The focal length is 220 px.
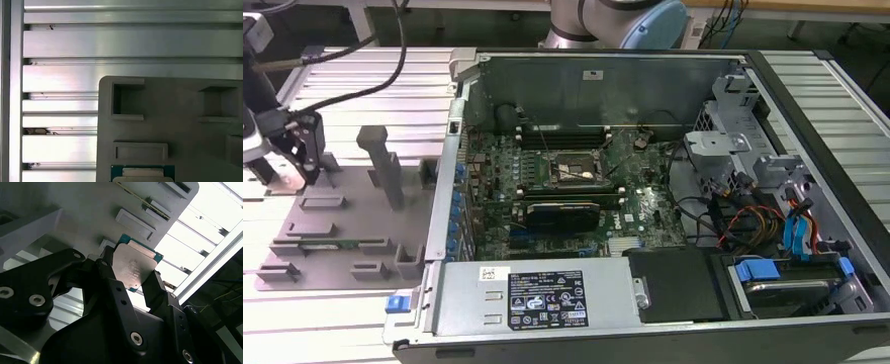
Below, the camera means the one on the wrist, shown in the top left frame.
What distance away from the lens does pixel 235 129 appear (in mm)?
231

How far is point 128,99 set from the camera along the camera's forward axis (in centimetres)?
24.0

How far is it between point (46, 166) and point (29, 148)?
0.027 meters

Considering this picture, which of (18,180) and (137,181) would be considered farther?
(18,180)

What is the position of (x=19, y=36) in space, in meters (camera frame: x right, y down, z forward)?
(-0.117, -0.062, 0.259)

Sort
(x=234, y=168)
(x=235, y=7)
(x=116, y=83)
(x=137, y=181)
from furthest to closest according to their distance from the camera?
(x=235, y=7) > (x=234, y=168) > (x=116, y=83) > (x=137, y=181)

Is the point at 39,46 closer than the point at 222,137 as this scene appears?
No

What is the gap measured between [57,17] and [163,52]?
12.8cm

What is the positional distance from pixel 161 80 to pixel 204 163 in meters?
0.102

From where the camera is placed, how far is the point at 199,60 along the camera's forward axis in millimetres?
248

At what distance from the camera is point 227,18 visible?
0.823 ft

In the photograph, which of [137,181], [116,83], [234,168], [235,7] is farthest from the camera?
[235,7]

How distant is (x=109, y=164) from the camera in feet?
0.760

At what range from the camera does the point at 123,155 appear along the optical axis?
0.222m

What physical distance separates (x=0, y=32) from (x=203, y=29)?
9.16 inches

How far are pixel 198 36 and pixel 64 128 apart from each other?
7.29 inches

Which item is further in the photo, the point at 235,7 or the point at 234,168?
the point at 235,7

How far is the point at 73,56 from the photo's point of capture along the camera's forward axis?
25.3 cm

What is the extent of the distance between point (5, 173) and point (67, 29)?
0.177 metres

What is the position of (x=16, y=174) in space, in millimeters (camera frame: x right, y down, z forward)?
(-118, 95, 242)

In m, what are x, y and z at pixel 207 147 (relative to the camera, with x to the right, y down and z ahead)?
(0.094, 0.062, 0.230)

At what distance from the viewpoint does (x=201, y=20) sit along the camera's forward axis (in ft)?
0.827

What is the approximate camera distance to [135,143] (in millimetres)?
224
